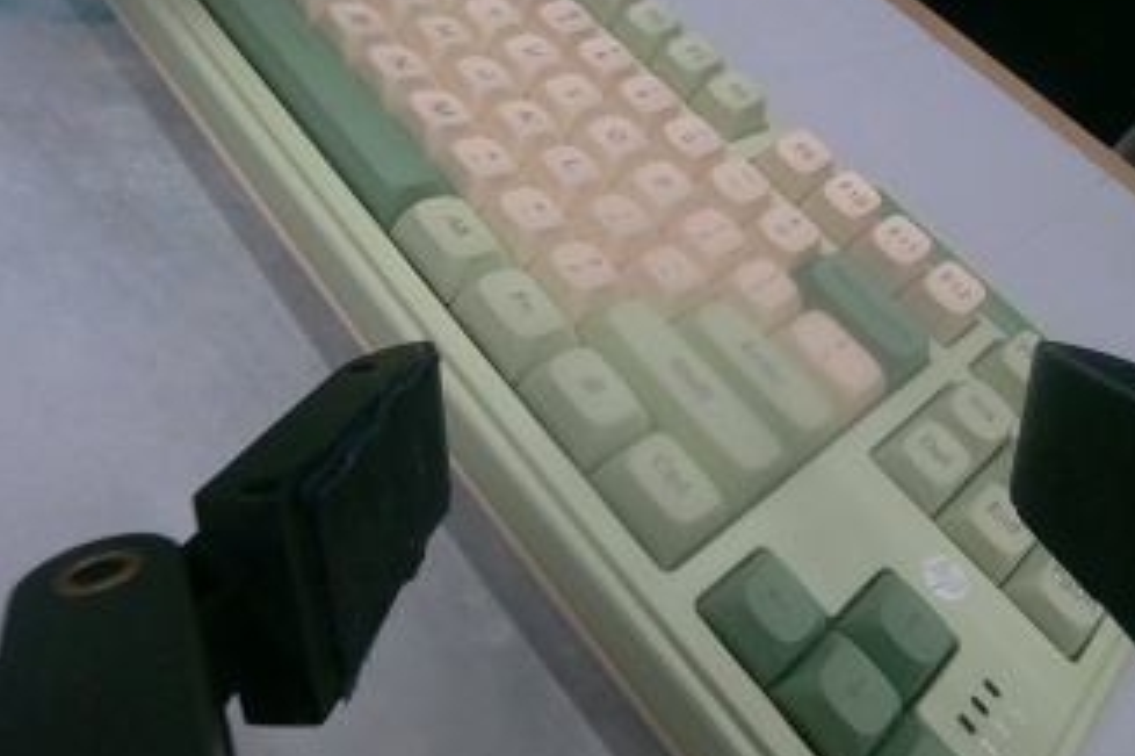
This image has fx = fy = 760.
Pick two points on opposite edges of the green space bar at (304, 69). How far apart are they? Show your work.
Actual span ≈ 1.6 cm
Opposite edges: (276, 92), (328, 50)
Span in the image = √((328 − 276)² + (92 − 50)²) = 67 px
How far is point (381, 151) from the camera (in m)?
0.167
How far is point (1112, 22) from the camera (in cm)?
144.8
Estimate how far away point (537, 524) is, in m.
0.139
